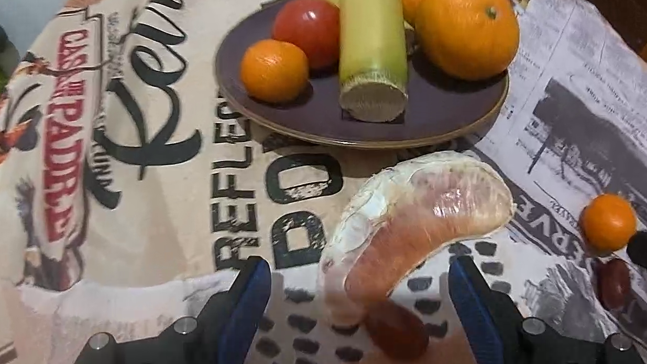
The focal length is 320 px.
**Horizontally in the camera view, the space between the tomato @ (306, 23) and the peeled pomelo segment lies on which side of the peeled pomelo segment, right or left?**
left

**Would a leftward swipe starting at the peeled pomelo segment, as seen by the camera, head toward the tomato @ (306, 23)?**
yes

